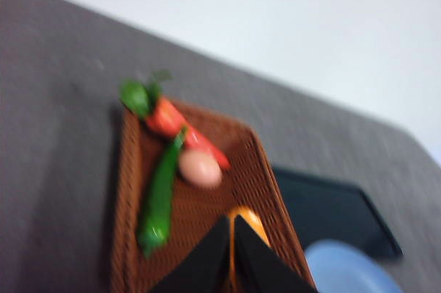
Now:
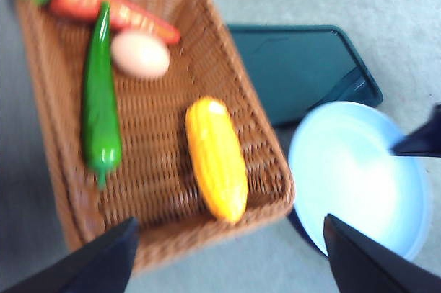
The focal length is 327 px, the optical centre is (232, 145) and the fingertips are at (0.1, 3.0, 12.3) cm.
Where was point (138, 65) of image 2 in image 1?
[197, 175]
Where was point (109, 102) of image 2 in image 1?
[167, 194]
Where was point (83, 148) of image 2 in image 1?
[139, 223]
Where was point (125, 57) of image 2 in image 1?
[187, 168]
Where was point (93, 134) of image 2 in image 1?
[150, 213]
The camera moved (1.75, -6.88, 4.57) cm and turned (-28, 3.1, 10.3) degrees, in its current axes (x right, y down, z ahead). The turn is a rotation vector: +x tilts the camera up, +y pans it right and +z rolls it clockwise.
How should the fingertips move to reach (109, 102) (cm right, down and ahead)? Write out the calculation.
Match in image 1: (167, 194)
Lens distortion: small
Corrected for the turn = (167, 194) rotated by (28, -3.1, -10.3) degrees = (140, 43)
Shift in y = 43 - 102 = -59 px
Pixels from centre = 43 - 145 = -102 px
Depth = (focal length * move down - pixels from centre * move ahead) / shift = (327 * (-6.88) - (-102) * 4.57) / (-59) = (-2249.76 - (-466.14)) / (-59) = -1783.62 / (-59) = 30.2 cm
Right of the camera = (x - centre x) * depth / focal length = (109 - 232) * 30.2 / 327 = -11.4 cm
Down from the camera = (y - centre y) * depth / focal length = (102 - 145) * 30.2 / 327 = -4.0 cm
From the fingertips = (right, down, depth) - fingertips = (-11.4, -4.0, 30.2) - (0.1, 3.0, 12.3) = (-11.5, -7.0, 17.9) cm
Between the fingers? no
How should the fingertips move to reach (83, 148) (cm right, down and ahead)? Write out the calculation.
Match in image 1: (139, 223)
Lens distortion: small
Corrected for the turn = (139, 223) rotated by (28, -3.1, -10.3) degrees = (121, 78)
Shift in y = 78 - 148 = -70 px
Pixels from centre = 78 - 145 = -67 px
Depth = (focal length * move down - pixels from centre * move ahead) / shift = (327 * (-6.88) - (-67) * 4.57) / (-70) = (-2249.76 - (-306.19)) / (-70) = -1943.57 / (-70) = 27.8 cm
Right of the camera = (x - centre x) * depth / focal length = (83 - 232) * 27.8 / 327 = -12.7 cm
Down from the camera = (y - centre y) * depth / focal length = (148 - 145) * 27.8 / 327 = 0.3 cm
From the fingertips = (right, down, depth) - fingertips = (-12.7, 0.3, 27.8) - (0.1, 3.0, 12.3) = (-12.8, -2.7, 15.5) cm
Between the fingers? no
